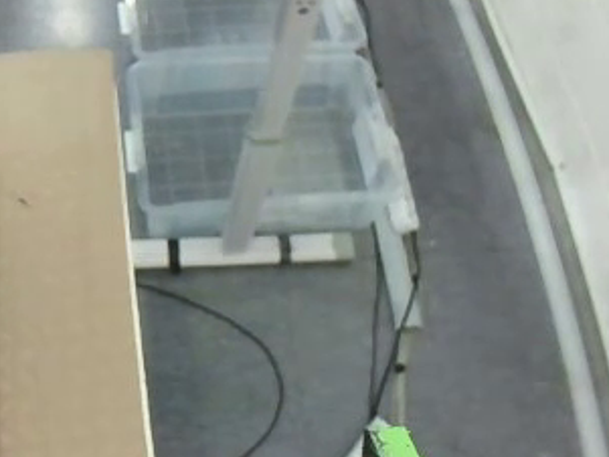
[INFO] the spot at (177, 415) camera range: 51 inches
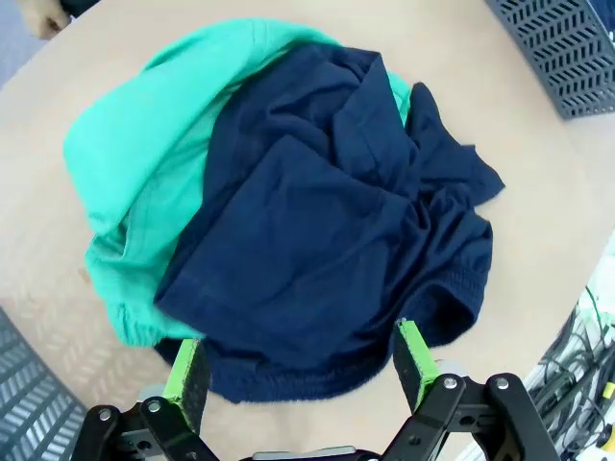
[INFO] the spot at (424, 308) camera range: 10 inches
